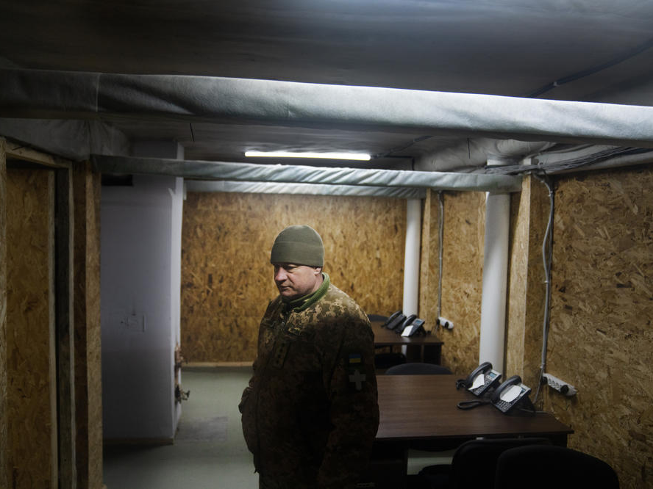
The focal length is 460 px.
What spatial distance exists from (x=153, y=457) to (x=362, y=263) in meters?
3.87

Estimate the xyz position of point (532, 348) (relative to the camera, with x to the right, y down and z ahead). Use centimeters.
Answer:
(160, 81, 360)

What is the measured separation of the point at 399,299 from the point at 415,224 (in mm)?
1421

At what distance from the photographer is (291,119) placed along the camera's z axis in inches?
55.3

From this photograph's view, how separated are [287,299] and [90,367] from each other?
5.90 feet

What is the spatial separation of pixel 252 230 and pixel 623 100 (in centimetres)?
505

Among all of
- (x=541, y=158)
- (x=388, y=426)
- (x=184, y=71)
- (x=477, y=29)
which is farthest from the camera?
(x=541, y=158)

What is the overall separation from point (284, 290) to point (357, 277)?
4659 mm

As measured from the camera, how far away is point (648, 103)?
8.01 ft

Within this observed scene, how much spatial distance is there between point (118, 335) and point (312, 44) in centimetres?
361

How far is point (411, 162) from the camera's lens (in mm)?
6027

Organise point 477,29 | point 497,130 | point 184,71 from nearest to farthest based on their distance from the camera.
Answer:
point 497,130 → point 477,29 → point 184,71

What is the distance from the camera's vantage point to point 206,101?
1362 mm

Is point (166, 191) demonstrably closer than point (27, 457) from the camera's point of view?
No

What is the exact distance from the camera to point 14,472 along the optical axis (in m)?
3.06

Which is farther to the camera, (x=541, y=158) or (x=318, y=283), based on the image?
(x=541, y=158)

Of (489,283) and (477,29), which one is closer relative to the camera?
(477,29)

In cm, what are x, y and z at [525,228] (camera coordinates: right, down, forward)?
(156, -12, 362)

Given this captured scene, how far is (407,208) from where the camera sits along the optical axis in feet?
22.4

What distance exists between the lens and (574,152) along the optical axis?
122 inches

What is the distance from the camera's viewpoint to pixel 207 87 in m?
1.36

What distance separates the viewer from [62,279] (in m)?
3.06

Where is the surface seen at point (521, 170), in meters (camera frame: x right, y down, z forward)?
(1.50, -0.57, 3.56)
